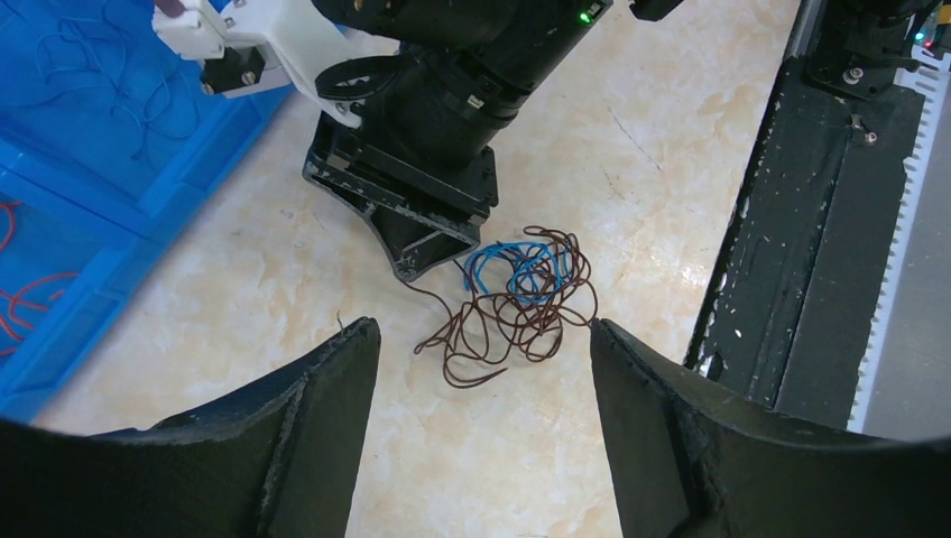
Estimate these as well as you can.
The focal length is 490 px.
[INFO] gripper tip distance to the blue bin seen at (123, 146): 356 millimeters.
